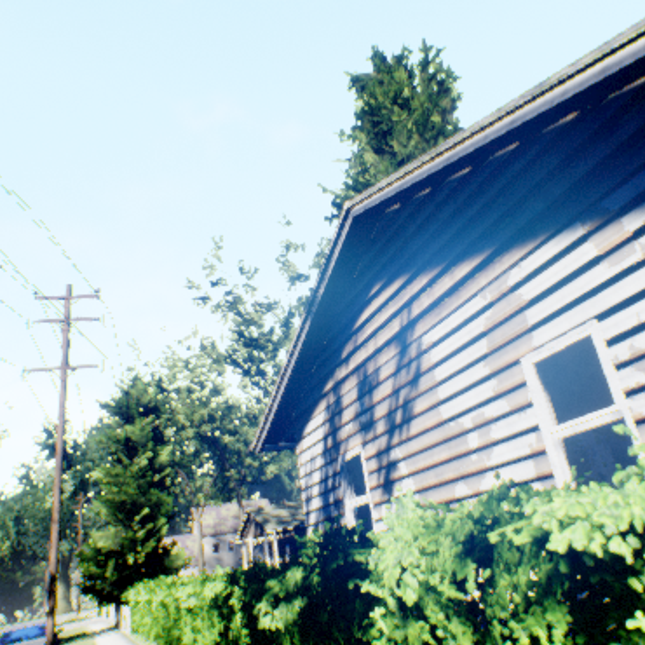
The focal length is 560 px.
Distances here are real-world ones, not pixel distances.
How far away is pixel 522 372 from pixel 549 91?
270cm

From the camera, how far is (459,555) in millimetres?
3599

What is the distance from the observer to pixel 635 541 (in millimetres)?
2342

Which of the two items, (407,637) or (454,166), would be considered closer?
(407,637)

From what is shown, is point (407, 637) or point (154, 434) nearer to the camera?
point (407, 637)

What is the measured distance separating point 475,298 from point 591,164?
6.67 feet

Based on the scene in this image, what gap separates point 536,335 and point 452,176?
2.41m

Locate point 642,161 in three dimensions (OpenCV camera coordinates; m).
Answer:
(2.62, -1.32, 4.30)

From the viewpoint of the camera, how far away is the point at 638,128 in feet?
14.2

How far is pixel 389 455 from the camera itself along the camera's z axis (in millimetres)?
8177

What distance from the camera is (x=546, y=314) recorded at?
17.3 ft

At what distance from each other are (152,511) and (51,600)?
23.4 m

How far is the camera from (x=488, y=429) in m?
6.09

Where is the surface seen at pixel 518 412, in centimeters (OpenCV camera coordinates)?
(204, 91, 566)

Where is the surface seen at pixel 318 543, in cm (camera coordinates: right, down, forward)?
(-1, 227, 594)

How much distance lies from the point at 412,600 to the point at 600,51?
4.30 metres

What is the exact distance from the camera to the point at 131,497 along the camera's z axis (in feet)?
124

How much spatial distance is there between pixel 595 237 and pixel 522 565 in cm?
287

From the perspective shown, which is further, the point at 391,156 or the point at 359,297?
the point at 391,156

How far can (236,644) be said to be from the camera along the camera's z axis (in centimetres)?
931

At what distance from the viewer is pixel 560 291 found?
5119mm

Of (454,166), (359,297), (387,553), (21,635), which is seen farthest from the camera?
(21,635)

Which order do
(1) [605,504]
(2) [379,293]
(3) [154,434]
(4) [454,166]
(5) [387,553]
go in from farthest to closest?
(3) [154,434] > (2) [379,293] > (4) [454,166] > (5) [387,553] > (1) [605,504]
